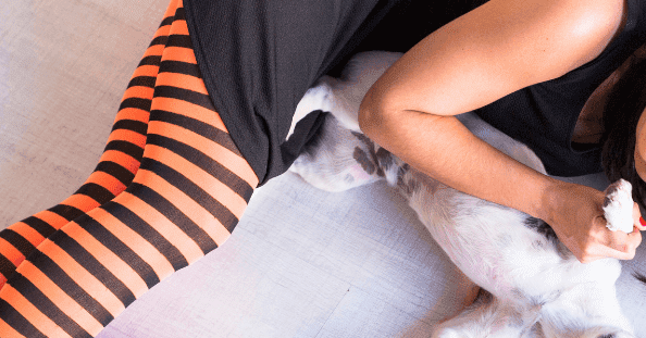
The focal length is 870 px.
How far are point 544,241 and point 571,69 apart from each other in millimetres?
265

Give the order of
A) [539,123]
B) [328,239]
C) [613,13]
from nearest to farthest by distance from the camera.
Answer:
1. [613,13]
2. [539,123]
3. [328,239]

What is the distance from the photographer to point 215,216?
1113mm

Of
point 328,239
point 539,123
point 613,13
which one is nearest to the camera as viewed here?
point 613,13

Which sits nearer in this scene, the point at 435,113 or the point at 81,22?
the point at 435,113

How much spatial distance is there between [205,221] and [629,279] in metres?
0.70

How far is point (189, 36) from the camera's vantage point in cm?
110

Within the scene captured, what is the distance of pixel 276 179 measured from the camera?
4.70 feet

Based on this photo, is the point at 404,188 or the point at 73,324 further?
the point at 404,188

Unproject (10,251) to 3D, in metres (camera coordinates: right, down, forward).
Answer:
(-0.42, 0.11, 1.18)

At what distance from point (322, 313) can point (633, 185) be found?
1.68 feet

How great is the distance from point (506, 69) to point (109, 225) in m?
0.52

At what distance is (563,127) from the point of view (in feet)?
3.83

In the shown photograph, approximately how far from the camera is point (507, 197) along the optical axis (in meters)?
1.17

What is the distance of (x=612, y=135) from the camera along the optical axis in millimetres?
1143

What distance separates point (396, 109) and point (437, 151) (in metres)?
0.09

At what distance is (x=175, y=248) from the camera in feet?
3.64

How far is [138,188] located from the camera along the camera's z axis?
43.4 inches

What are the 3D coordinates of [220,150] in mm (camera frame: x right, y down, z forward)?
(-127, -22, 1094)

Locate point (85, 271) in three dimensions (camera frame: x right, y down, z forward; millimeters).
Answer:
(-293, 128, 1091)

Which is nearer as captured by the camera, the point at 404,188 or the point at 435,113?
the point at 435,113

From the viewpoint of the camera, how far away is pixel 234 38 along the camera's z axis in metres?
1.08

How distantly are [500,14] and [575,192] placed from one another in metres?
0.28
